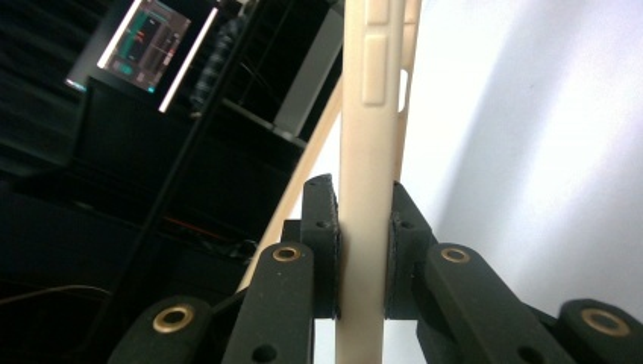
**What's nearer the camera in this picture, the surface at column 266, row 266 or the surface at column 6, row 150?
A: the surface at column 6, row 150
B: the surface at column 266, row 266**
B

**What's nearer the camera in this picture, the surface at column 501, row 90 or the surface at column 533, row 128?
A: the surface at column 501, row 90
B: the surface at column 533, row 128**
B

**What's nearer the camera in this picture, the surface at column 79, row 284 or the surface at column 325, row 46?
A: the surface at column 325, row 46
B: the surface at column 79, row 284**
B

**Based on this photo, what's the distance between the surface at column 266, row 266 and the surface at column 6, row 150?
A: 415 cm
B: 212 cm**
B

**Tell me the distance from the viewpoint to the surface at column 470, row 143.
A: 85 cm
B: 45 cm
C: 23 cm**
C

